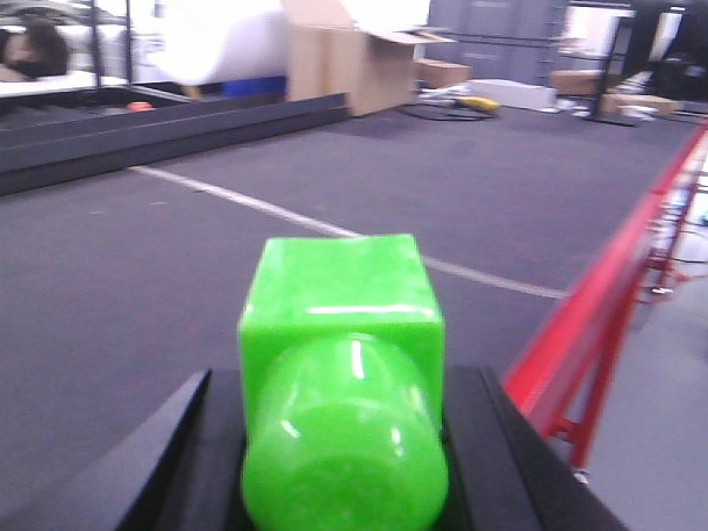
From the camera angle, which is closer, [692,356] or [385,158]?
[385,158]

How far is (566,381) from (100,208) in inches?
30.21

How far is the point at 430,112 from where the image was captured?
6.263ft

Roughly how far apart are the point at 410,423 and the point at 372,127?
1625 millimetres

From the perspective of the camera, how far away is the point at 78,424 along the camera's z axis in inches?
19.17

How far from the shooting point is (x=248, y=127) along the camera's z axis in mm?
1397

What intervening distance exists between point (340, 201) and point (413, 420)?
0.981 m

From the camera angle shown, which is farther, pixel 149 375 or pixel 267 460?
pixel 149 375

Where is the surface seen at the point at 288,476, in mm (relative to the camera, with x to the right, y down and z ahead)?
(-9, 30, 83)

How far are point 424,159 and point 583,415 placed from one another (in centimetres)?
79.5

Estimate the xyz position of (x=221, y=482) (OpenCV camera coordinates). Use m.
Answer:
(-0.020, 0.033, 0.090)

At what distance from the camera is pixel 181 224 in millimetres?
913

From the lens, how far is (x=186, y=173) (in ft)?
3.816

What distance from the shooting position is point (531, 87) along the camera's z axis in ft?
6.819

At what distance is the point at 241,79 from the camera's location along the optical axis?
6.418 ft

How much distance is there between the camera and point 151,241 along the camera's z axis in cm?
84.8

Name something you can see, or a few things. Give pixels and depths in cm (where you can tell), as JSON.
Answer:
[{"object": "dark-haired person", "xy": [22, 52]}, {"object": "bright green plastic block", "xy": [342, 296], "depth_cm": 10.1}, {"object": "open brown cardboard box", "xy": [348, 64], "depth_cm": 168.6}]

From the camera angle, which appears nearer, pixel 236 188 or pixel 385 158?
pixel 236 188
